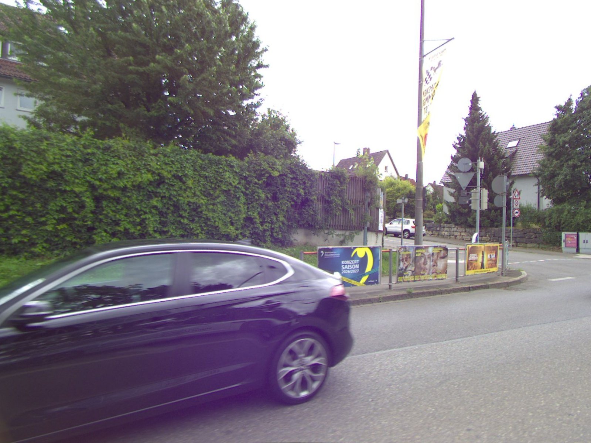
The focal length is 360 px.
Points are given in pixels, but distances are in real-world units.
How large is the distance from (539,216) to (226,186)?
27243 millimetres

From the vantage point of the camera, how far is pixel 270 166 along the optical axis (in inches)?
470

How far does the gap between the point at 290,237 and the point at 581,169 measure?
79.7 ft

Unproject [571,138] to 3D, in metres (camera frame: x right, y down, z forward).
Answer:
(20.36, -5.89, 26.70)

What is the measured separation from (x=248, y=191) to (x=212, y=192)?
4.12 ft

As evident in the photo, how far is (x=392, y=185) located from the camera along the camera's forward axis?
38.8 meters

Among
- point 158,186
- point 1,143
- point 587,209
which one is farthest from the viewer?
point 587,209

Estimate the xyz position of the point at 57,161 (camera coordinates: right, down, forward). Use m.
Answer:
(-5.61, -1.36, 8.64)

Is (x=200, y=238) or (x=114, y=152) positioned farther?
(x=200, y=238)

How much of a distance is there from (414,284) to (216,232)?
5.73m

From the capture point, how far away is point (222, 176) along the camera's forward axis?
10913 mm

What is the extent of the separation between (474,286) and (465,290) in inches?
30.8

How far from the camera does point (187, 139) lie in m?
12.4

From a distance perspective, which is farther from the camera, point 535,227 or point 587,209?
point 535,227

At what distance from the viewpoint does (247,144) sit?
47.8 feet

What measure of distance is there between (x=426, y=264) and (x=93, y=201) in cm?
885

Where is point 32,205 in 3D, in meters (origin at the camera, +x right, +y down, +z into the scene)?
(-6.02, -0.36, 8.39)

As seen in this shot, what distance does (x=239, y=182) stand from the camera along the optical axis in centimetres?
1149

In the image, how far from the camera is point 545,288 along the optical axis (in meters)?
9.45

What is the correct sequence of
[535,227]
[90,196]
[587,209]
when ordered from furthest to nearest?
[535,227] > [587,209] > [90,196]

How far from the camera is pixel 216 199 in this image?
35.6 ft

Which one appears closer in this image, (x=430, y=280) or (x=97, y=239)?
(x=97, y=239)

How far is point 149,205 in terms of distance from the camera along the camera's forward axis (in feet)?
32.2
